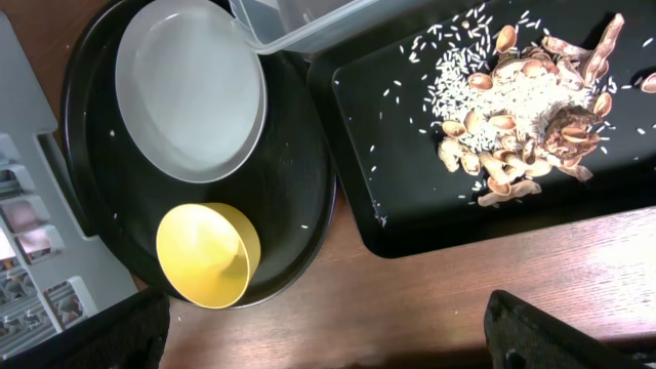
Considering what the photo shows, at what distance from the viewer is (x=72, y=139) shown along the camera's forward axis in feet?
1.374

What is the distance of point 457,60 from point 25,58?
0.525 m

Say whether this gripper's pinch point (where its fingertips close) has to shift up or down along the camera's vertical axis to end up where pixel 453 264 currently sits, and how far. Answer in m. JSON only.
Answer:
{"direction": "down", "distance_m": 0.044}

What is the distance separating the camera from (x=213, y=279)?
394 mm

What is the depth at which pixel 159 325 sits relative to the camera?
0.296 ft

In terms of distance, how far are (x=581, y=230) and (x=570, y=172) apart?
5.4 cm

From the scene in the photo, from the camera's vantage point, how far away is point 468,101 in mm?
278

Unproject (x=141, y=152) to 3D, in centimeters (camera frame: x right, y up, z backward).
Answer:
(-20.8, 3.6, -37.6)

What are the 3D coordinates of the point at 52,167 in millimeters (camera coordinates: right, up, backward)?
(-348, 20, -421)

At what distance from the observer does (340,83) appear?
12.20 inches

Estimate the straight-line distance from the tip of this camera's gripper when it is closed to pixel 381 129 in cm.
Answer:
23.6

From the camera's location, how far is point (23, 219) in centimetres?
38.4

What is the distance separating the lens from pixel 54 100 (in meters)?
0.433

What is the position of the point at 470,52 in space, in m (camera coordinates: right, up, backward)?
(0.119, 0.107, -0.270)

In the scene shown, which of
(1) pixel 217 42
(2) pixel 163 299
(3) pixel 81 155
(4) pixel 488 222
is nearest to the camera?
(2) pixel 163 299

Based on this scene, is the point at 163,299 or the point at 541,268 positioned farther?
the point at 541,268

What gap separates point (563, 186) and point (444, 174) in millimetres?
93

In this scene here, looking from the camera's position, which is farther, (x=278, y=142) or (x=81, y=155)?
(x=81, y=155)

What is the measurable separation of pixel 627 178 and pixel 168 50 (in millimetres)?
439

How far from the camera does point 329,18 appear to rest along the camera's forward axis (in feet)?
0.665

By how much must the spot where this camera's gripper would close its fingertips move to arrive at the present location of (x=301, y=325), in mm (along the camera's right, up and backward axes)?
(-28, -135, -303)

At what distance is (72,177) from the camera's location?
42.8 cm

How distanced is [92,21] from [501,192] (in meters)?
0.449

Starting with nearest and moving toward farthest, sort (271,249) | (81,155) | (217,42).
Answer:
(217,42) → (271,249) → (81,155)

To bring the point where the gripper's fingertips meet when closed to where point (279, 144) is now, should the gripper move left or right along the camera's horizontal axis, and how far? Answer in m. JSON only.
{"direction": "left", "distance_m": 0.047}

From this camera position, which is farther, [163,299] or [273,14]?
[273,14]

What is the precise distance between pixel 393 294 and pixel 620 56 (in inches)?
10.89
